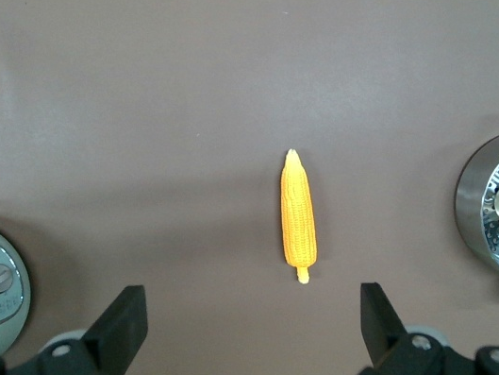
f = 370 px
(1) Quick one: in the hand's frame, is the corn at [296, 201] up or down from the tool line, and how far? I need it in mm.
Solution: 53 mm down
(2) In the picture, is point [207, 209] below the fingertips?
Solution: No
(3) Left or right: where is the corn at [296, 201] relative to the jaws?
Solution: Right
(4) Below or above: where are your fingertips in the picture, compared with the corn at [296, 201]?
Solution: Below
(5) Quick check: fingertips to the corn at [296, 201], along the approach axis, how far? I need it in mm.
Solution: 378 mm
